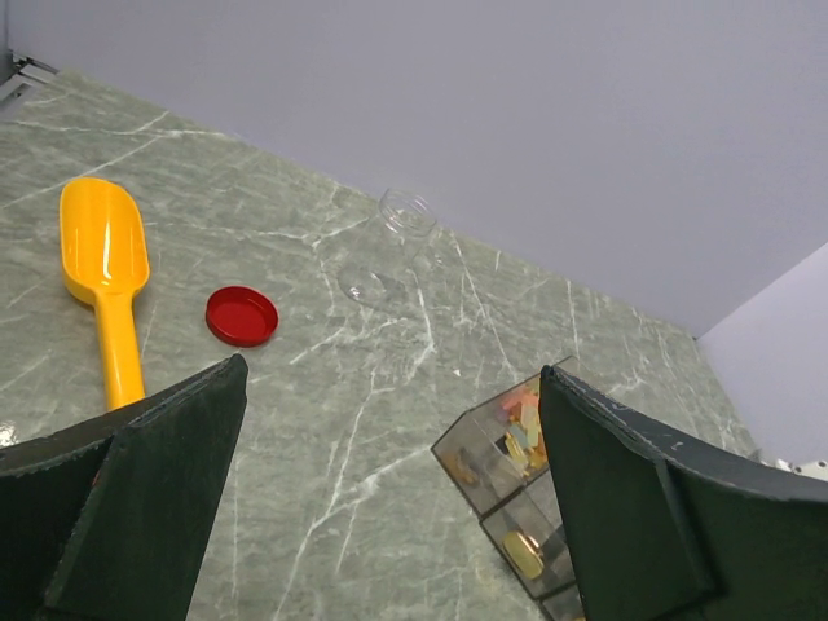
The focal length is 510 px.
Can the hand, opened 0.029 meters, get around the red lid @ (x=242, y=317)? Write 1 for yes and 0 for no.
0
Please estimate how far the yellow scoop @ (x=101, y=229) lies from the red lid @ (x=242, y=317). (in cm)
13.5 centimeters
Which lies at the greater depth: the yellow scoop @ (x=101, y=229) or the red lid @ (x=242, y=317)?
the red lid
